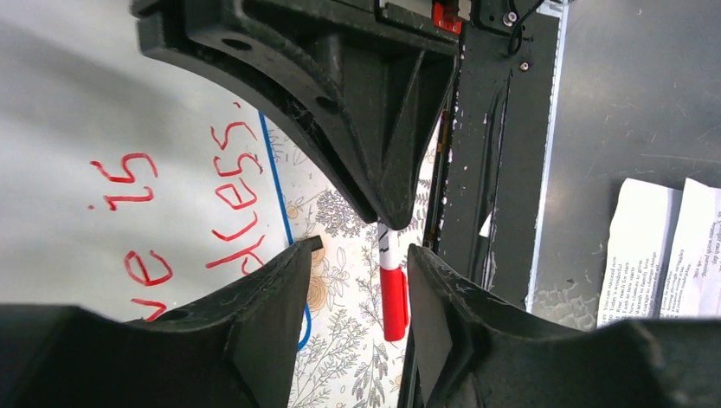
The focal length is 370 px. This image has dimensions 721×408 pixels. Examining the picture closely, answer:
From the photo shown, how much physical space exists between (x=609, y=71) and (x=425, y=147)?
0.428 m

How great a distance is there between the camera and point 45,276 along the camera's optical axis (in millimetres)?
168

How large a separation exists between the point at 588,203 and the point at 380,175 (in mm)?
400

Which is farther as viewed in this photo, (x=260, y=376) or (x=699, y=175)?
(x=699, y=175)

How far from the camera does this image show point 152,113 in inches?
9.14

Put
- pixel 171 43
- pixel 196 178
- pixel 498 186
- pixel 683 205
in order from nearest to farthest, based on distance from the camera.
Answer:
pixel 171 43
pixel 196 178
pixel 498 186
pixel 683 205

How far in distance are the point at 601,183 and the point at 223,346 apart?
50.5 centimetres

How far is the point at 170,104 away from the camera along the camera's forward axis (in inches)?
9.66

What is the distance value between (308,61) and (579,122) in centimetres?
44.1

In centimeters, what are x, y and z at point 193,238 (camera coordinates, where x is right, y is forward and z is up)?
(-11.0, 24.5, -2.3)

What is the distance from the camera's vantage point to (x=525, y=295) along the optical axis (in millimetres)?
423

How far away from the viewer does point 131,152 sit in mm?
216

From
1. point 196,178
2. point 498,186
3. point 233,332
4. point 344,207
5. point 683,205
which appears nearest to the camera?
point 233,332

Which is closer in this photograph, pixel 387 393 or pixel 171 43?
pixel 171 43

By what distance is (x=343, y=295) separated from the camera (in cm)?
37.2

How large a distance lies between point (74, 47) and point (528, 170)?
0.415 metres

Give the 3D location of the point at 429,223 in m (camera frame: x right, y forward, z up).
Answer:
(0.074, 0.397, -0.020)

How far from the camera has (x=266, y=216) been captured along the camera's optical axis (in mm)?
311

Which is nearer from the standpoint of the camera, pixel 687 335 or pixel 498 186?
pixel 687 335

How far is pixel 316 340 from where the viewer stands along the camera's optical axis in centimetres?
36.5

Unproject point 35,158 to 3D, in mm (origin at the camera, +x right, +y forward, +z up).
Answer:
(-152, 172, 21)

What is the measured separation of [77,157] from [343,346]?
27.8 cm

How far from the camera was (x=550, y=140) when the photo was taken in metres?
0.431
